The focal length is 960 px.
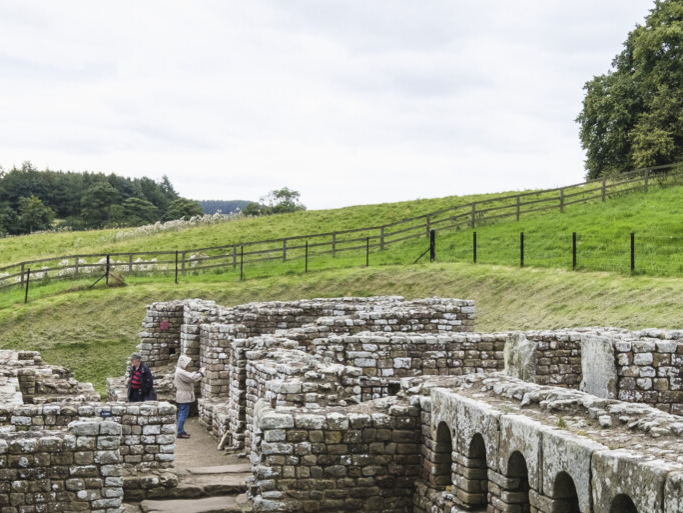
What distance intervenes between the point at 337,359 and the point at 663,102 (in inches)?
1266

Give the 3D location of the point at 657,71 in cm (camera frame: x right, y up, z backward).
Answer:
(1465, 852, -4482)

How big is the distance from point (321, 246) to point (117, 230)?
23.5m

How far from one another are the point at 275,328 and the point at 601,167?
3057cm

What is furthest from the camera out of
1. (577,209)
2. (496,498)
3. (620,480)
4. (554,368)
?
(577,209)

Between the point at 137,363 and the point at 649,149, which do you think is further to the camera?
the point at 649,149

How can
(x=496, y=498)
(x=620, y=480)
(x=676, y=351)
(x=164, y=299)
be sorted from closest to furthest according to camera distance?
(x=620, y=480) < (x=496, y=498) < (x=676, y=351) < (x=164, y=299)

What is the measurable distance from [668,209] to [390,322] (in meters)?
20.2

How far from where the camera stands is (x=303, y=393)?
1398 cm

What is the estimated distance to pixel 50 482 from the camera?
11912 mm

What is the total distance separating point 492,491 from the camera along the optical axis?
10429 mm

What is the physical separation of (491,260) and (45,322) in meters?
15.9

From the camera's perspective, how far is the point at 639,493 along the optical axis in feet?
24.4

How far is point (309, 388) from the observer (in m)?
14.2

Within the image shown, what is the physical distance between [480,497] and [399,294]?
72.2 ft

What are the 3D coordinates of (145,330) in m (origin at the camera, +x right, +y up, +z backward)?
(-5.41, -2.06, -26.56)

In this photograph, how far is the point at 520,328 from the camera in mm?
26048

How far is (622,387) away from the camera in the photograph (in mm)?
13736

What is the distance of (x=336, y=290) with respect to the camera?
113 feet

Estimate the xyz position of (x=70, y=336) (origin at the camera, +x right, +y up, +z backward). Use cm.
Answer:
(-881, -262, -3134)

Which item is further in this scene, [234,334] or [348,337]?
[234,334]

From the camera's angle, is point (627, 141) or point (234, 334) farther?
point (627, 141)

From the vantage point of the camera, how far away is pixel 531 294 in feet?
95.5
